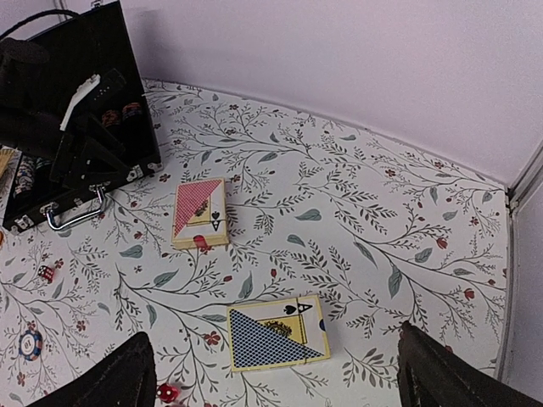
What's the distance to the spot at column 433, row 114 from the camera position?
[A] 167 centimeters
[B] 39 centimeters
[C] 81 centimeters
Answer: B
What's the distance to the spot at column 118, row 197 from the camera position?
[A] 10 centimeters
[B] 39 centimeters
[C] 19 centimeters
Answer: B
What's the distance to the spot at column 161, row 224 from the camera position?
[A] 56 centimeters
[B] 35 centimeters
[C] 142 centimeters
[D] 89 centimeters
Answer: B
